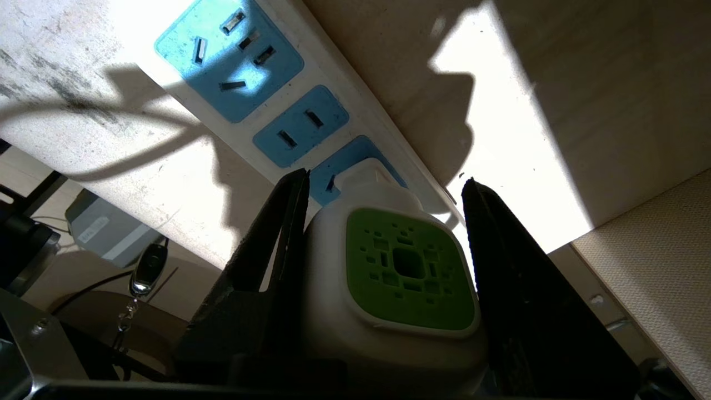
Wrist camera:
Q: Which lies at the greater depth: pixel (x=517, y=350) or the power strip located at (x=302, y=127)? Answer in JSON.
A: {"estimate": "power strip located at (x=302, y=127)"}
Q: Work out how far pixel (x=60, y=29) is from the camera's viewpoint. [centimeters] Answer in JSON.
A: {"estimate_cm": 12.9}
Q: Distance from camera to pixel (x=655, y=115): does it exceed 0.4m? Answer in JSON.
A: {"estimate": false}
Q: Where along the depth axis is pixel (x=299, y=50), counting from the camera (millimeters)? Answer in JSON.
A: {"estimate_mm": 117}
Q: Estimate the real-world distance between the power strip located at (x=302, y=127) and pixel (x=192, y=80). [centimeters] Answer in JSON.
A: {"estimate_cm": 3.9}
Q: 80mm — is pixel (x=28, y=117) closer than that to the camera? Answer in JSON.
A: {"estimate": false}
